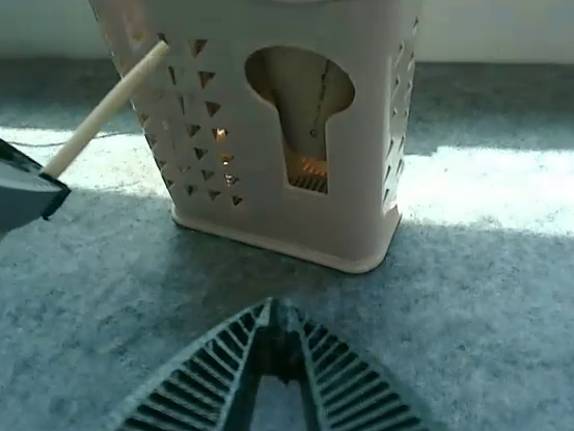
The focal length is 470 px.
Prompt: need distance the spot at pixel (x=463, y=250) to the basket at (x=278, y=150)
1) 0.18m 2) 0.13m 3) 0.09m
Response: 2

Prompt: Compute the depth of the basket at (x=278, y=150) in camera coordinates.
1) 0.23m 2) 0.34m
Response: 1

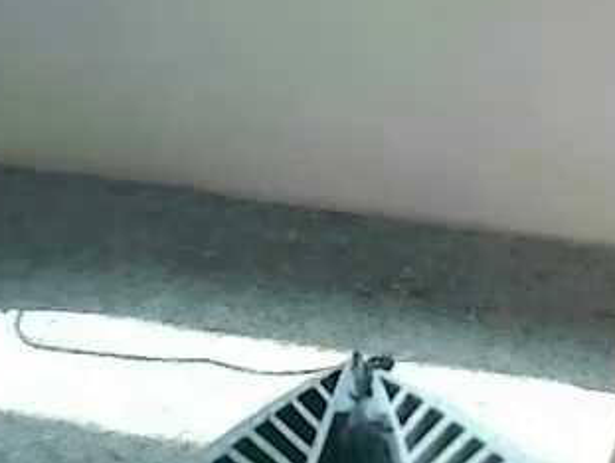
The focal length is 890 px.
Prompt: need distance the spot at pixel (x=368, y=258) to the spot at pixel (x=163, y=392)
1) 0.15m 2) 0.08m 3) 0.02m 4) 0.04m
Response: 1

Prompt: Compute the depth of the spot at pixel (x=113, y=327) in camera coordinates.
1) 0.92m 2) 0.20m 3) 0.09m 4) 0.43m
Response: 4

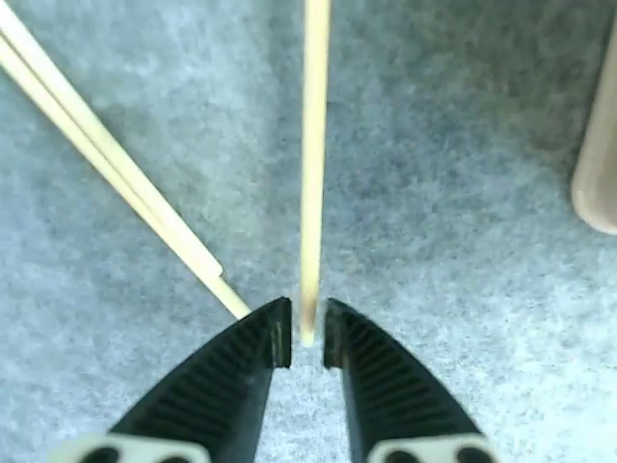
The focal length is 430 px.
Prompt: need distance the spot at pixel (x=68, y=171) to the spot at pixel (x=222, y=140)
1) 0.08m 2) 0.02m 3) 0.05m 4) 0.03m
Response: 3

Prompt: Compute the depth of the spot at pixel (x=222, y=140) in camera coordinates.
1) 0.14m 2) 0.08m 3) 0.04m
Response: 1

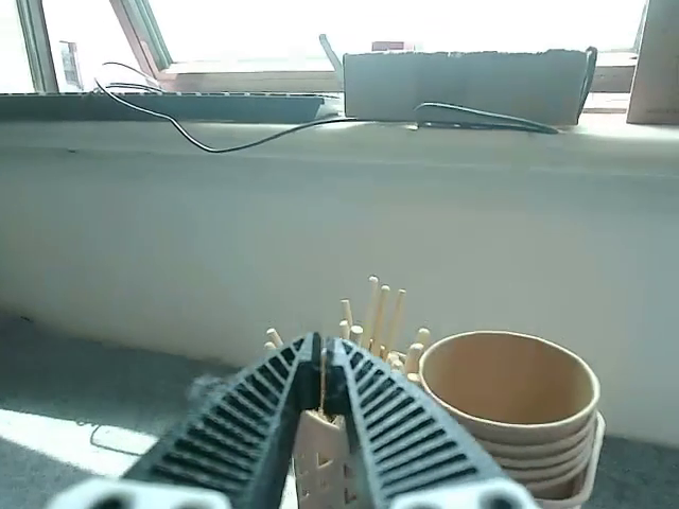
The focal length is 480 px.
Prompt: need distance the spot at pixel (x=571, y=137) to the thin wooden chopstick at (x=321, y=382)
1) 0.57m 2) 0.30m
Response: 2

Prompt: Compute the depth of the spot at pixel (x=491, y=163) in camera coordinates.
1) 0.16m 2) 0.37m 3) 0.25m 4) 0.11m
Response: 2

